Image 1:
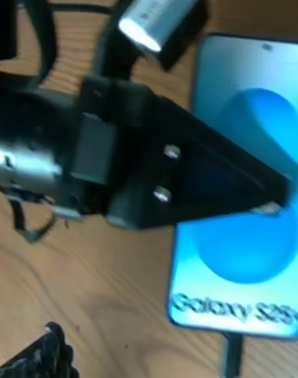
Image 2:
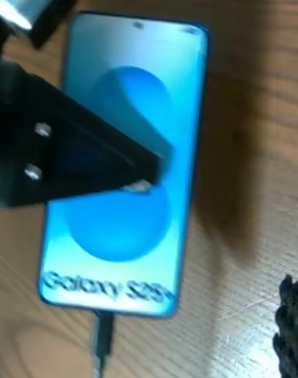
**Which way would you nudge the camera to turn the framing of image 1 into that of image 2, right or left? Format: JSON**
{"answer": "right"}

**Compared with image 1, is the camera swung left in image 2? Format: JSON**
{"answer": "no"}

